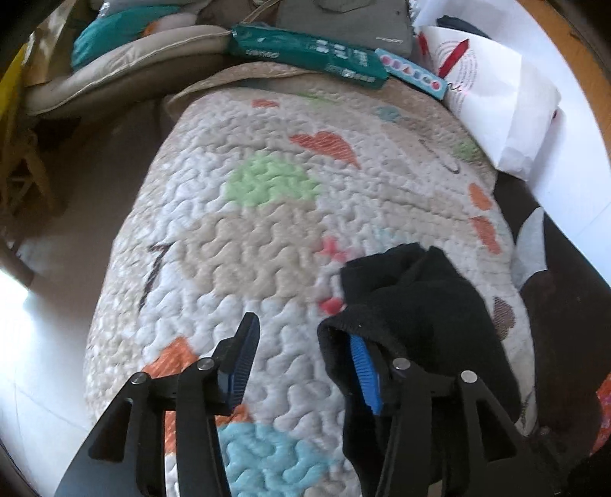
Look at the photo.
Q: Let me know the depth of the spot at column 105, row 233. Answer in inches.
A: 18.3
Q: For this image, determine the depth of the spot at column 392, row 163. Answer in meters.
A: 0.326
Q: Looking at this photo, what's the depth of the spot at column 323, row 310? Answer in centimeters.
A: 18.2
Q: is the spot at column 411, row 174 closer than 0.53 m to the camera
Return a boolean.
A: true
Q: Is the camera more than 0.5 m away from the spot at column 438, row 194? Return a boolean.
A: false
